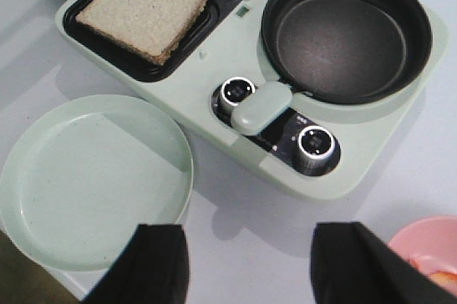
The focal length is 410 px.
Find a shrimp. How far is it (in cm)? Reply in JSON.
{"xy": [447, 277], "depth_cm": 37.1}
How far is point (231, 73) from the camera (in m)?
0.400
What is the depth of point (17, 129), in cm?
44.2
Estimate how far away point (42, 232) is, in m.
0.393
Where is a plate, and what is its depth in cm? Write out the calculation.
Location: (92, 178)
Edges: (7, 233), (179, 127)
Apparent size = √((179 − 7)² + (233 − 127)²) = 202 px
True size ≈ 18.5 cm
Distance from the camera = focal length × true size ÷ apparent size = 410 × 18.5 ÷ 202 = 37.5 cm
